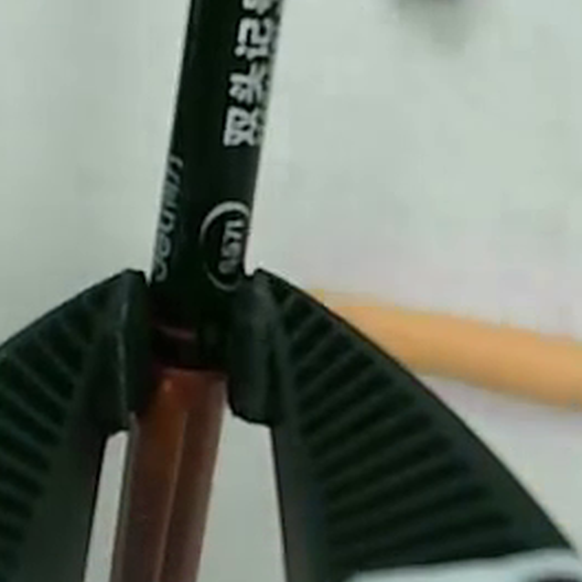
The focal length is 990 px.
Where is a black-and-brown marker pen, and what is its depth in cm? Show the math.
Position in the image: (245, 34)
Opposite edges: (172, 135), (262, 147)
Apparent span = sqrt((262 - 172)^2 + (147 - 135)^2) = 91 px
True span: about 1.2 cm
Depth = focal length * true span / apparent span = 990 * 1.2 / 91 = 13.1 cm
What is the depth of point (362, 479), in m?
0.10
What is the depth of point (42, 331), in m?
0.12
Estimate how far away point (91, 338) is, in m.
0.12
